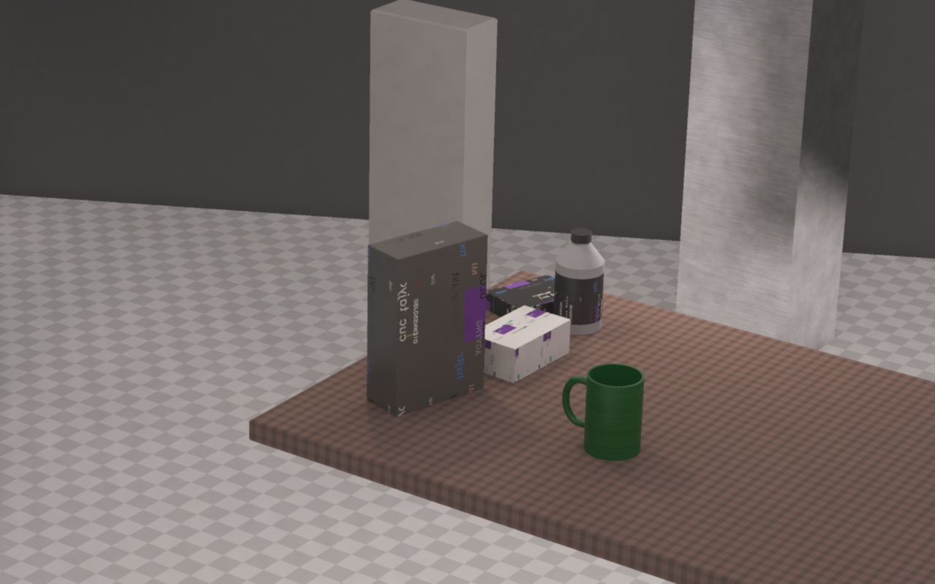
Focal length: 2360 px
What's the camera's distance to the bottle at (x=579, y=284)? Reply in plain English.
=> About 11.0 ft from the camera.
What's the camera's distance to the mug at (x=610, y=410)? Reply in plain English.
=> About 9.8 ft from the camera.
What's the camera's distance to the box at (x=426, y=317)? Reply in plain English.
=> About 10.1 ft from the camera.
What's the camera's distance to the surface at (x=383, y=363)? Reply in plain English.
=> About 10.2 ft from the camera.
What's the camera's distance to the surface at (x=470, y=377)? Reply in plain English.
=> About 10.4 ft from the camera.
